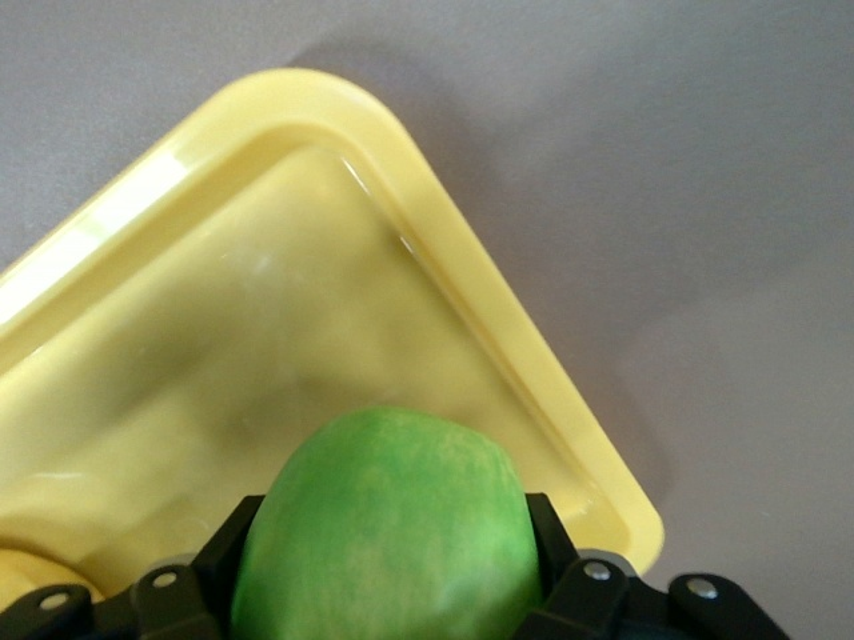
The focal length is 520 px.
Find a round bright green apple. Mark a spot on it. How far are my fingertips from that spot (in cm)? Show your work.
Where the fingertips would meet: pixel (396, 509), depth ≈ 16.4 cm
Round bright green apple: pixel (392, 534), depth ≈ 10.5 cm
Ahead = object depth − fingertip depth = 10.5 − 16.4 = -5.9 cm
Right of the fingertips ≈ 0.3 cm
Down from the fingertips ≈ -1.6 cm
Distance = √(ahead² + right² + down²) = √((-5.9)² + 0.3² + (-1.6)²) = 6.1 cm
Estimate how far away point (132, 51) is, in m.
0.157
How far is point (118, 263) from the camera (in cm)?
17.4
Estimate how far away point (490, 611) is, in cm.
10.3
